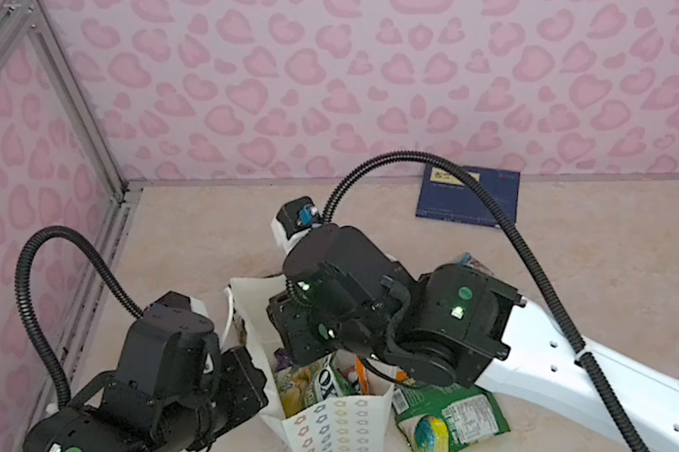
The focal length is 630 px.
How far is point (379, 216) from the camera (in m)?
1.152
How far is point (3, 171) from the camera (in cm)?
92.9
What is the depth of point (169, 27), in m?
1.012
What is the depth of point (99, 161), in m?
1.179
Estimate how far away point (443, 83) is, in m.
1.101
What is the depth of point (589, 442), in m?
0.906
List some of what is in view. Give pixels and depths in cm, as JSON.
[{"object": "aluminium frame strut", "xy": [8, 13], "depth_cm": 90.2}]
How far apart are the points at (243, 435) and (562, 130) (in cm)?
82.4
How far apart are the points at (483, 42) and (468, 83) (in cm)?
8.2
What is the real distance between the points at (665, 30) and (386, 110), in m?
0.480
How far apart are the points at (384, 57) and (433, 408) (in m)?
0.572
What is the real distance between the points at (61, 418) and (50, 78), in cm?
76.1
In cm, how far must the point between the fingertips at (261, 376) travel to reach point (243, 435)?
8.1
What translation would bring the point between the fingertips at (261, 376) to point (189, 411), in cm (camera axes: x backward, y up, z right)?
16.5, 0.7, -3.0
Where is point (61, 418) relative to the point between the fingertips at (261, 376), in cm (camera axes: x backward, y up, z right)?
24.3, 2.4, -9.8
